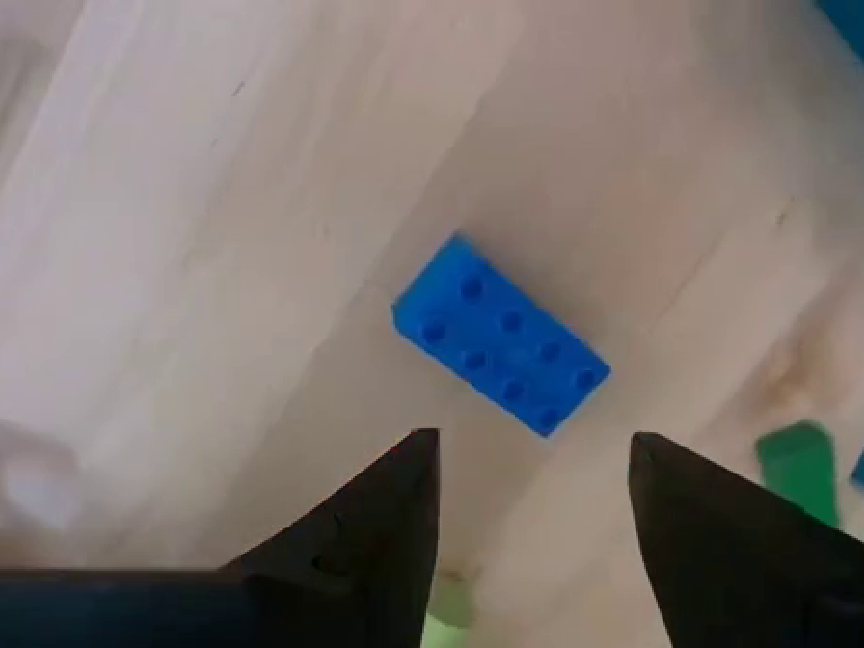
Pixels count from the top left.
**I'm curious how long the blue brick @ [502, 361] is. (Unit: cm)**
6.2

**Check whether the width of the blue brick @ [502, 361] is under 5 centimetres.**
Yes

